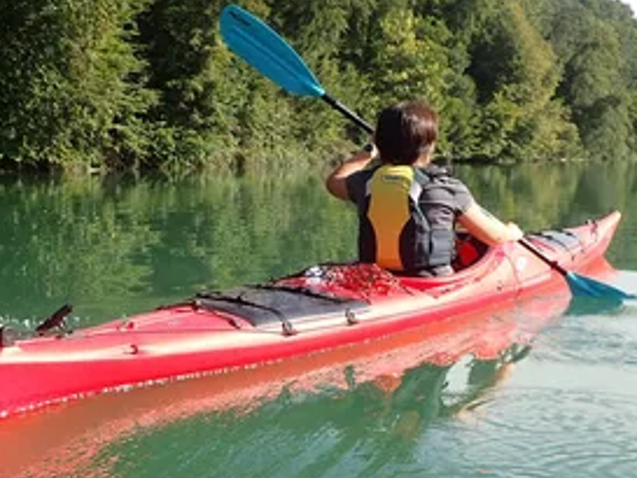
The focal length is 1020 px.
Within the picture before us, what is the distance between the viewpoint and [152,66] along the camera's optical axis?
2655 cm

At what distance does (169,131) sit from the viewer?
25638 mm

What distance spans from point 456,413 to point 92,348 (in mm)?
1730

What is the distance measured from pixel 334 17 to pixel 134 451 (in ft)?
103

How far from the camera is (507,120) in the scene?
44.5 m

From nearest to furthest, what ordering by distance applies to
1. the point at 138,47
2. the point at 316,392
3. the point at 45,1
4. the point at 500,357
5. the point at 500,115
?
the point at 316,392 → the point at 500,357 → the point at 45,1 → the point at 138,47 → the point at 500,115

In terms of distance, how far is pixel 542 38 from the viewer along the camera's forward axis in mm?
51812

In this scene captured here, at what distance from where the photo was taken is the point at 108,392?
4.77 meters

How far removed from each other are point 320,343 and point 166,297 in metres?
2.13

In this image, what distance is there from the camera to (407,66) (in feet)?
129

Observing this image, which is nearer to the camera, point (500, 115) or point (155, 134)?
point (155, 134)

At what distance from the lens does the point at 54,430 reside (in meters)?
4.27

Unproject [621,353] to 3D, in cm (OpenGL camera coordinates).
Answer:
(182, -69, -615)

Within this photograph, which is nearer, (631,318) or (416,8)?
(631,318)

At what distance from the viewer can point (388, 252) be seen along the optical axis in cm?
640

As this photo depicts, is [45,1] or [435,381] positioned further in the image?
[45,1]

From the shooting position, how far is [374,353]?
599cm

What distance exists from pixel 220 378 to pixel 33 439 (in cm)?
125

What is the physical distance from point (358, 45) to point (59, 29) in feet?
69.6

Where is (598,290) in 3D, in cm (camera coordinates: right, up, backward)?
(204, -38, -748)

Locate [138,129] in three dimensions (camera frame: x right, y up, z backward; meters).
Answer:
(-4.35, 2.65, -24.88)

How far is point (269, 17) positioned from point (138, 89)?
26.4 ft

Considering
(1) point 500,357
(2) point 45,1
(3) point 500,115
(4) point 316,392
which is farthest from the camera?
(3) point 500,115
